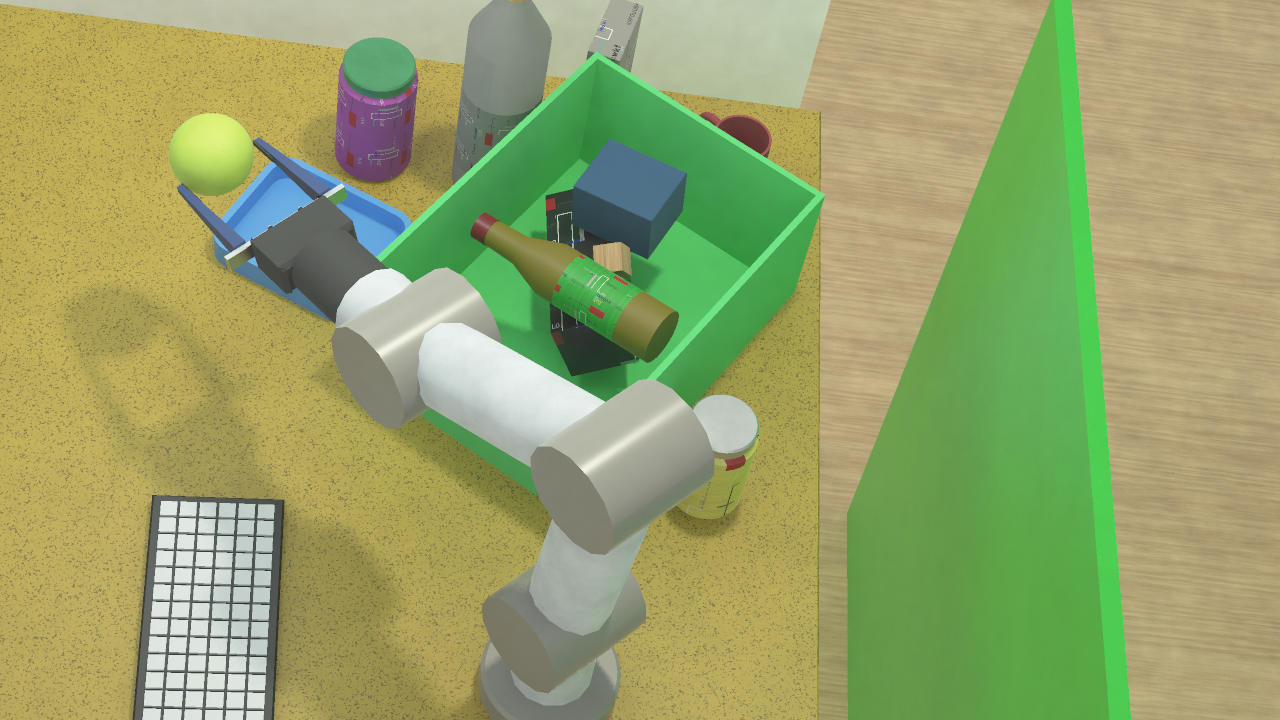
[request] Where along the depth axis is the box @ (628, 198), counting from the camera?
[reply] 2.44m
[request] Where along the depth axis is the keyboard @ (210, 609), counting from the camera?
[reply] 2.27m
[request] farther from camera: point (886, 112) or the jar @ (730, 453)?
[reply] point (886, 112)
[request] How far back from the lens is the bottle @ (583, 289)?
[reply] 2.36m
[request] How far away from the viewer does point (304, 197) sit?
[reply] 2.59m
